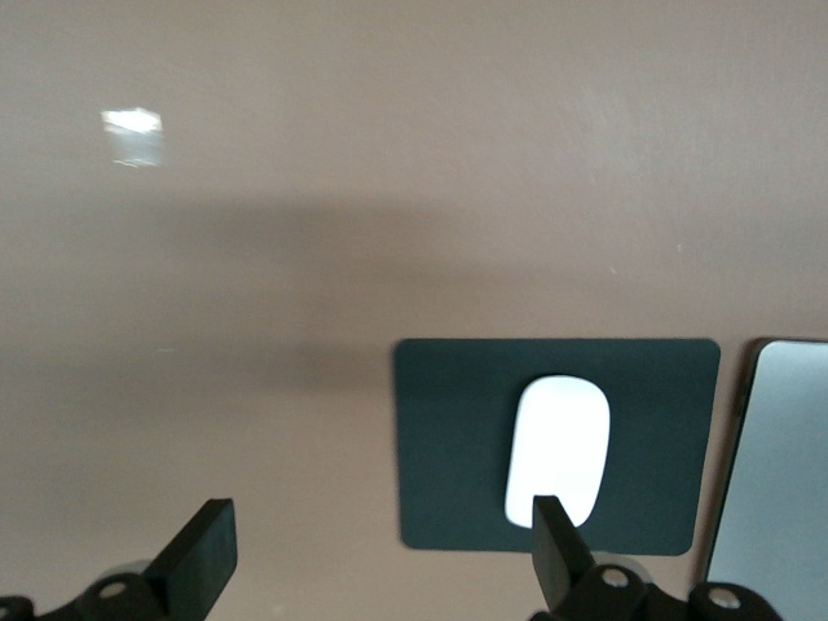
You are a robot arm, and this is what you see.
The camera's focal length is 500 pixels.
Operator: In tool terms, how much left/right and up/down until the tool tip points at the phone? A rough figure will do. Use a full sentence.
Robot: Aligning the claw with the phone in the end effector's frame takes 10 in right and 4 in down.
